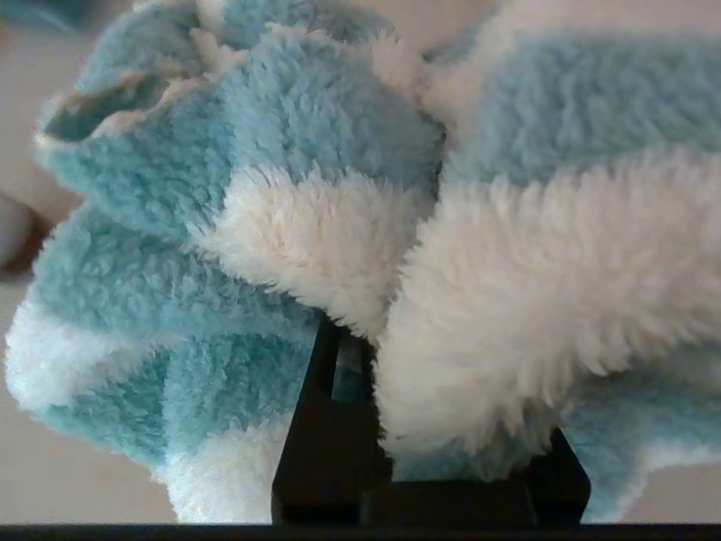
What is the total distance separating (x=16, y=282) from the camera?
38.5 centimetres

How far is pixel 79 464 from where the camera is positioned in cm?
32.2

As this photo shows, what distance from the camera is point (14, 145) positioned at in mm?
456

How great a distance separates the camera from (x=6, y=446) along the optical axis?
0.330m

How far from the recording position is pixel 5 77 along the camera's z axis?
499 mm

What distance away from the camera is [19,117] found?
47.2 cm
